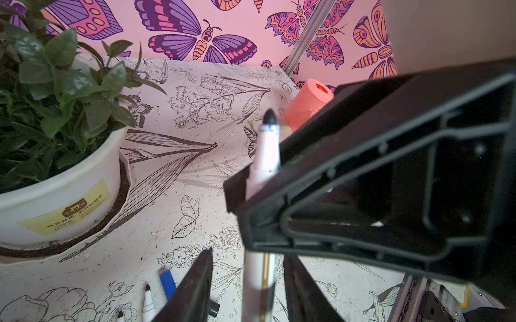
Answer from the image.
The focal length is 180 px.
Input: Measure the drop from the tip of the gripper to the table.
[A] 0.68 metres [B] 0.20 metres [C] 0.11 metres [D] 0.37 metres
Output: [B]
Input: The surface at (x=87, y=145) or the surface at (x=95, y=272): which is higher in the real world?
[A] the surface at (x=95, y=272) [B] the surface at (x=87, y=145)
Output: [B]
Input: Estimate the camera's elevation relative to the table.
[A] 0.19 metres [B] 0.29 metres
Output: [B]
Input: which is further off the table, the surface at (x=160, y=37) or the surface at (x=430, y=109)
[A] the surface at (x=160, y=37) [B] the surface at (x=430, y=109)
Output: [B]
